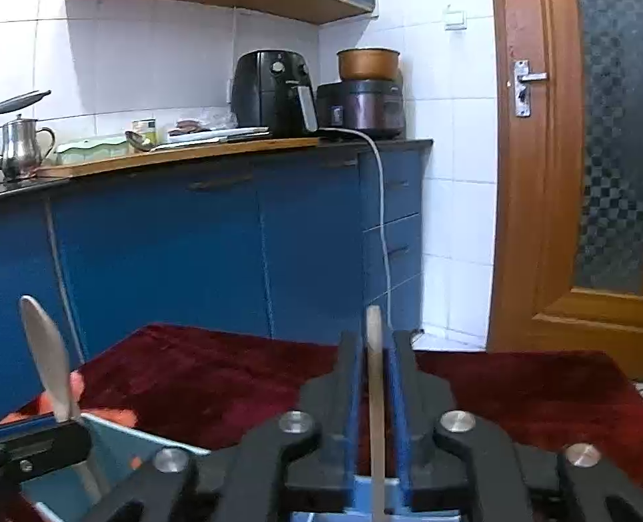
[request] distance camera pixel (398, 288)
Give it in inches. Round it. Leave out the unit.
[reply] 57
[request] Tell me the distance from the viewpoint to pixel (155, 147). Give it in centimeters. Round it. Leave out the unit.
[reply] 95
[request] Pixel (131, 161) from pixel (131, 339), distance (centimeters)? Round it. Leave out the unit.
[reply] 32
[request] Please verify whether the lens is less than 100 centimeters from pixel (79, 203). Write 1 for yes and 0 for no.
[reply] 1
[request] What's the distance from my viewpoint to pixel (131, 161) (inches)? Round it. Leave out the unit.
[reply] 25
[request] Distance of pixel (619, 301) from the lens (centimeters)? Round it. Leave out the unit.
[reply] 104
